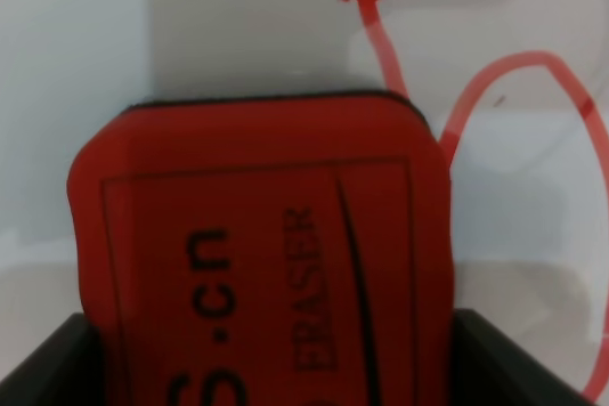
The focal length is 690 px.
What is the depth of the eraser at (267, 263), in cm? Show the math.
True span ≈ 5.4 cm
Endpoints: (79, 263), (453, 263)
Apparent span = 453 − 79 = 374 px
Distance = focal length × true span ÷ apparent span = 690 × 5.4 ÷ 374 = 10.0 cm
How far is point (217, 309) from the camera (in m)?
0.10
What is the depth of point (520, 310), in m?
0.12
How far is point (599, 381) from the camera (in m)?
0.13
